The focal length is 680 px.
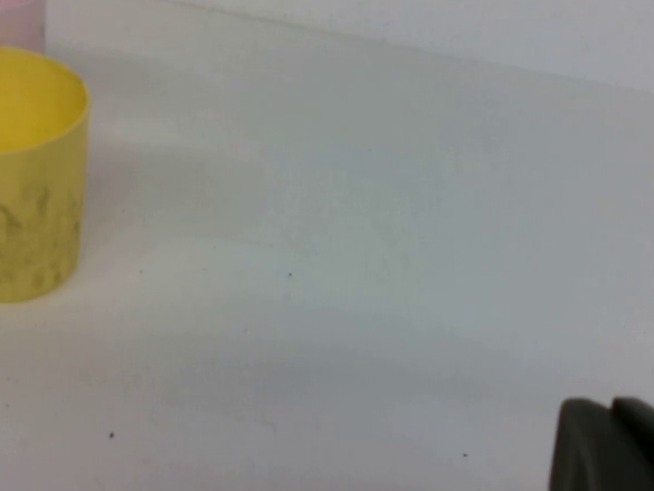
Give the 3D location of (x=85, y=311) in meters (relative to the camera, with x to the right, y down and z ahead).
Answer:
(-0.105, 0.029, 0.298)

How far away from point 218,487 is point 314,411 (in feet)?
0.169

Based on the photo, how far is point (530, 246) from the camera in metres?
0.395

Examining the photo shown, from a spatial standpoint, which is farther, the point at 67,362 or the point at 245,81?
the point at 245,81

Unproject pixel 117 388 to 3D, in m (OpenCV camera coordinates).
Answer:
(-0.083, 0.057, 0.272)

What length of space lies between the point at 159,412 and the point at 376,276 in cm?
13.3

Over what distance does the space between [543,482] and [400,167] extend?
0.718 ft

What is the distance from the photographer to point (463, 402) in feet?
0.983

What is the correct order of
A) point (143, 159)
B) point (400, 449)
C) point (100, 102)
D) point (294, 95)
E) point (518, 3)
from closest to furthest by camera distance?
1. point (400, 449)
2. point (143, 159)
3. point (100, 102)
4. point (294, 95)
5. point (518, 3)

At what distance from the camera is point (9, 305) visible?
292 mm

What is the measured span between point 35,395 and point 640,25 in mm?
531

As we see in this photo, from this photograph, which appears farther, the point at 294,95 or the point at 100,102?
the point at 294,95

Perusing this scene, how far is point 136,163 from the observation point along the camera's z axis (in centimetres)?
38.4

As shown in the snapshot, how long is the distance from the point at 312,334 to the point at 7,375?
0.414 feet

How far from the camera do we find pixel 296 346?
1.001 ft

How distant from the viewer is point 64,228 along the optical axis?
28.0 centimetres

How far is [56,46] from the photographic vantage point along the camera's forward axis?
46.4 cm

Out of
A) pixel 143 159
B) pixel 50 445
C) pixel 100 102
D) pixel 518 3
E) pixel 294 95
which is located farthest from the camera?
pixel 518 3

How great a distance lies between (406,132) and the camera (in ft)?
1.528

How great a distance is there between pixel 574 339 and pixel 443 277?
72 millimetres

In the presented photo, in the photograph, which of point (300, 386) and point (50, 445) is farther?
point (300, 386)

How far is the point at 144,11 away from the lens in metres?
0.526

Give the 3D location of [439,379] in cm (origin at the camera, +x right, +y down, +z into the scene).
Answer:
(5.1, 6.1, 30.6)
